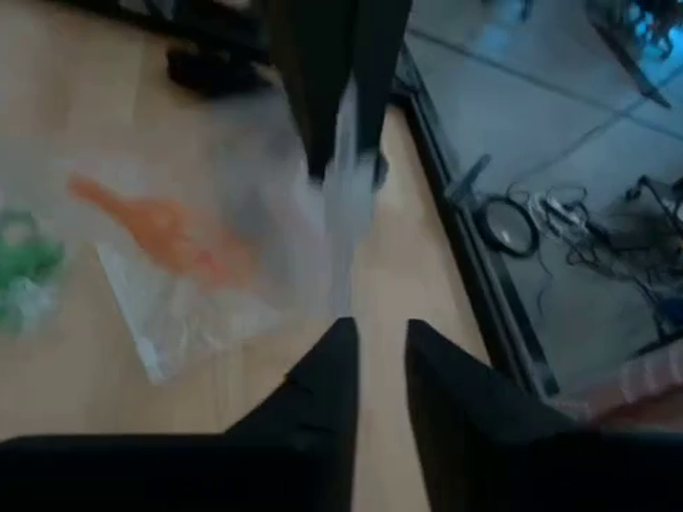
For this photo, is the spot at (392, 477) or the spot at (16, 404) closer to the camera? The spot at (16, 404) is the nearer one.
Under 0.19 metres from the camera, the spot at (123, 356)? no
Estimate how far from the lens the spot at (475, 249) is. Use metres. Looks like 0.445 metres.
Which is at less depth: the spot at (123, 60) or the spot at (497, 123)? The spot at (123, 60) sits closer.
From the camera, how far is the spot at (431, 222), in metres? Approximately 0.470 metres.
Tell me how far it is between the spot at (392, 477) and the spot at (16, 404). Use metres. My estimate is 0.219 metres.
